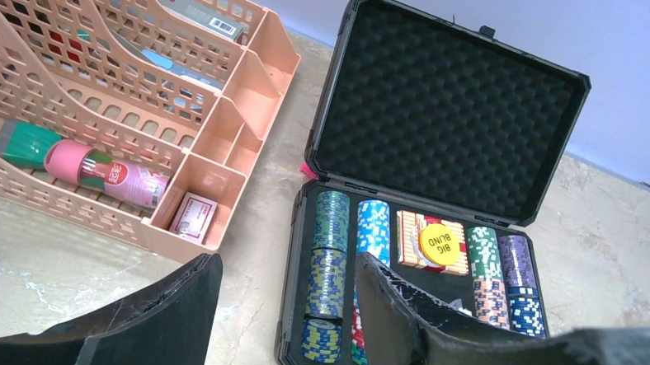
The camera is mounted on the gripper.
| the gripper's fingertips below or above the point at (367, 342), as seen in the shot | above |
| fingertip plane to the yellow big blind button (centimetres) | 15.1 |
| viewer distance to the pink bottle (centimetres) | 34.9 |
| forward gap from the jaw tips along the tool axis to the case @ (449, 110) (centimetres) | 30.4 |
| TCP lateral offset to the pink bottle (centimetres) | left by 21.6 |
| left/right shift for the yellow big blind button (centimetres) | right by 16.1 |
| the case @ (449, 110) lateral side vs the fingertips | right |
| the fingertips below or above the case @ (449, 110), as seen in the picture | below |
